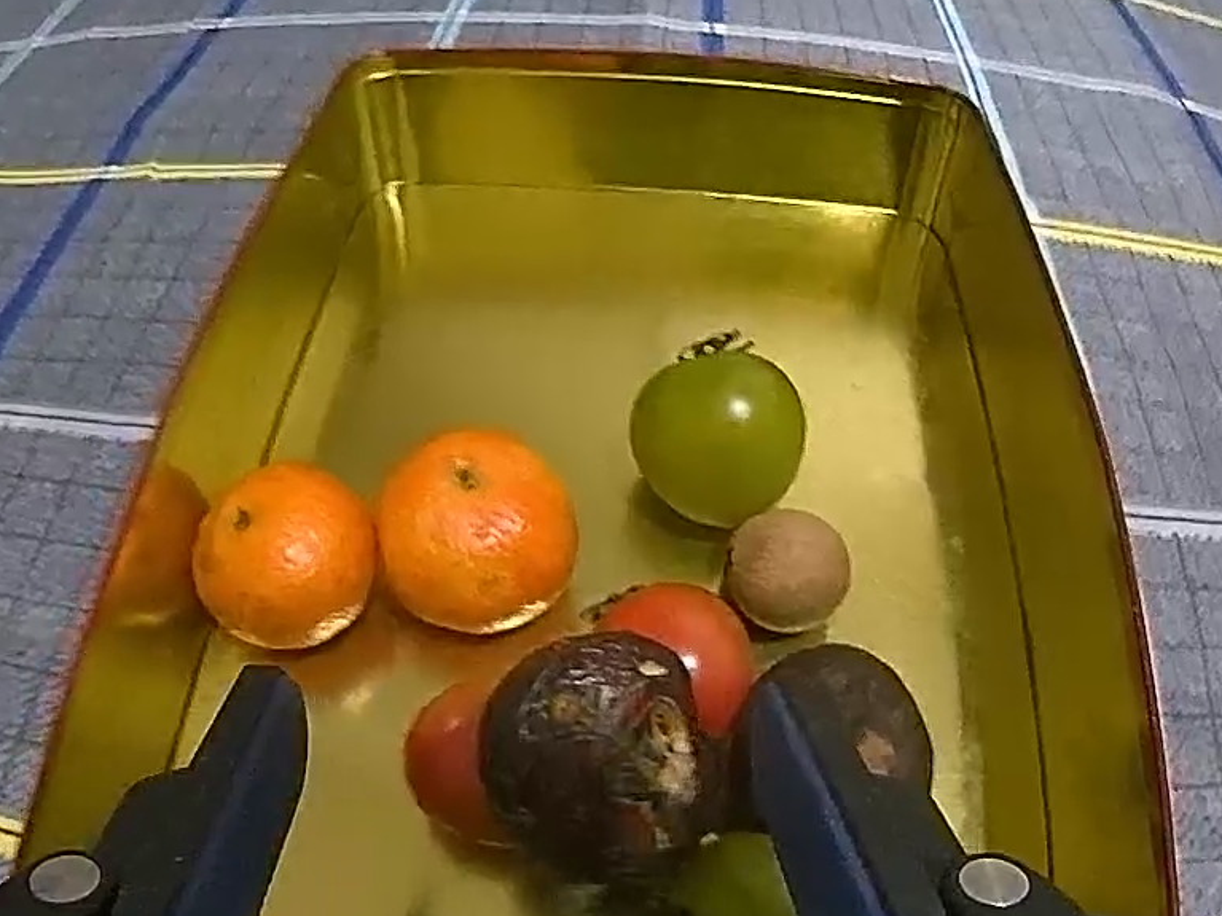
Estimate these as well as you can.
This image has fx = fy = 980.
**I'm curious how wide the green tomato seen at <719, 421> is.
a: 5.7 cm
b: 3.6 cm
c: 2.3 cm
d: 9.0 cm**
b

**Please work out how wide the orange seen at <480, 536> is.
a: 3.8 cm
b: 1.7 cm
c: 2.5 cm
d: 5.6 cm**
a

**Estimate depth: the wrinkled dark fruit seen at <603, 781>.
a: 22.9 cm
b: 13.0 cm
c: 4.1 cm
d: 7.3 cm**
b

